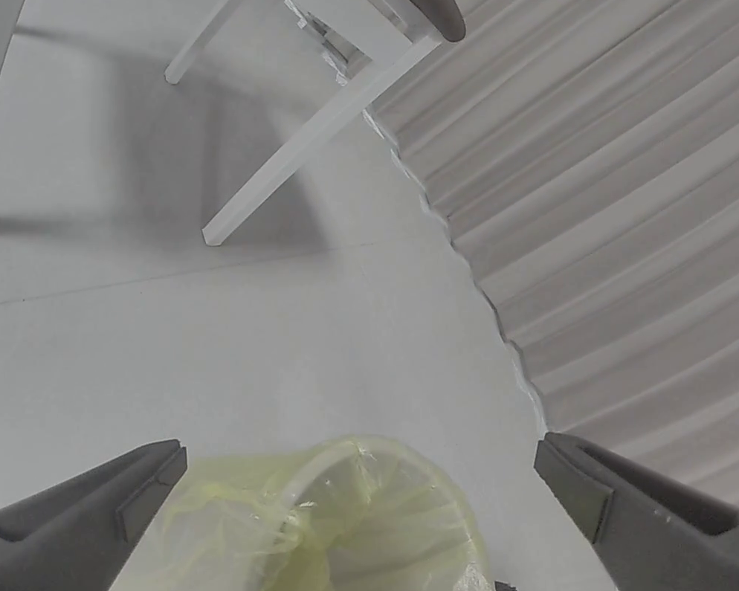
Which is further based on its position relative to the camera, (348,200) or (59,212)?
(348,200)

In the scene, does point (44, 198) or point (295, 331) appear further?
point (295, 331)

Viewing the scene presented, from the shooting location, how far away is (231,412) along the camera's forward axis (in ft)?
1.490

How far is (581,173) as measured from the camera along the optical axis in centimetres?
118.3

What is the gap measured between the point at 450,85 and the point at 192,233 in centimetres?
124.8

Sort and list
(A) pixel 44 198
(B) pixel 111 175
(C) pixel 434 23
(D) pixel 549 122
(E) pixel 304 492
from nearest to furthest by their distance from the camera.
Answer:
(E) pixel 304 492 < (C) pixel 434 23 < (A) pixel 44 198 < (B) pixel 111 175 < (D) pixel 549 122

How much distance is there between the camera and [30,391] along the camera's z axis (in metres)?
0.282

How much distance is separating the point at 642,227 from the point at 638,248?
8.1 cm

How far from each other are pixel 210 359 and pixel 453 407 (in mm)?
607

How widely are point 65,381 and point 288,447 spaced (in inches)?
11.26

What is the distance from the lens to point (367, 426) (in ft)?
2.081

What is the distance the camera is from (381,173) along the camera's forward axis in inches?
49.15

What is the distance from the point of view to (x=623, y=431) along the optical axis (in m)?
1.201

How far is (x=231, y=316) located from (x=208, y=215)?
0.169 m

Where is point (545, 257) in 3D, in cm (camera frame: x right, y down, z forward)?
(62.4, -12.5, 130.1)

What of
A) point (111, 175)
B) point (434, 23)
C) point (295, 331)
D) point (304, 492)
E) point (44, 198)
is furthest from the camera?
point (295, 331)

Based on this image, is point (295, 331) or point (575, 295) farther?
point (575, 295)

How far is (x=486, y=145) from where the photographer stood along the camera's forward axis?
134.9 cm

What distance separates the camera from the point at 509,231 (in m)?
1.367

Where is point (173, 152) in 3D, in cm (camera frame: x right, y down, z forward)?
(-32.1, -23.1, 55.7)

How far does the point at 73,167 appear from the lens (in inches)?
15.78

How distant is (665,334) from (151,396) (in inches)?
56.52

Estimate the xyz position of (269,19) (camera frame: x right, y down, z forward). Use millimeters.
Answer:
(-366, -1020, 1188)
